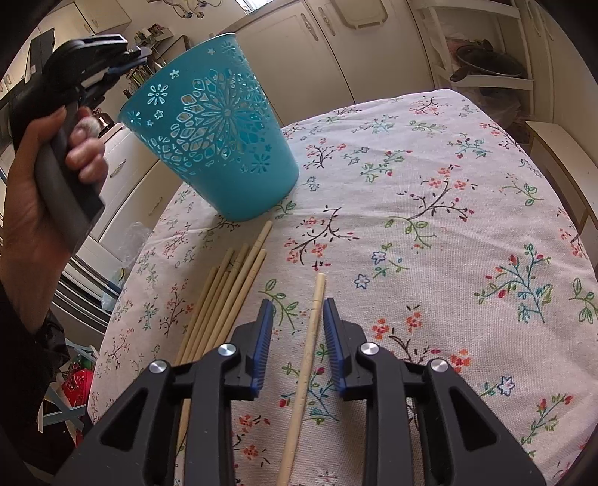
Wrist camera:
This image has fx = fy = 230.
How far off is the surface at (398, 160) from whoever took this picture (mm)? 174 mm
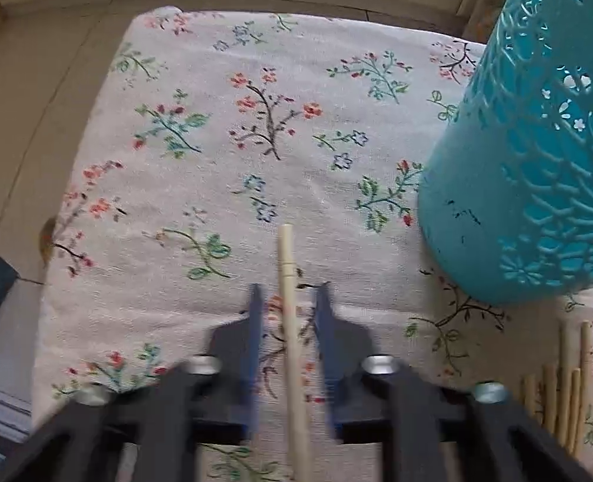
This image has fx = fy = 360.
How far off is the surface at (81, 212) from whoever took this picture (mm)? 147 mm
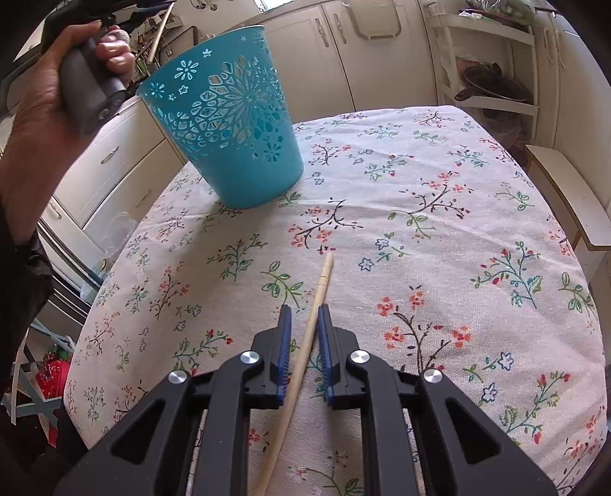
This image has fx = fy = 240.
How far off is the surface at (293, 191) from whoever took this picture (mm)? 215 mm
